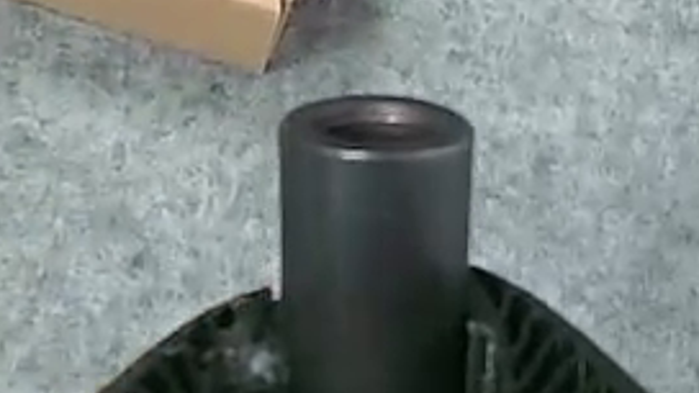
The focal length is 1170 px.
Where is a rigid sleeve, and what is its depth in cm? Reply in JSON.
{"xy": [376, 283], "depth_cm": 11.5}
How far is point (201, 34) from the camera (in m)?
0.26
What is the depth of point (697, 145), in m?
0.29
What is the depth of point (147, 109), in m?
0.26
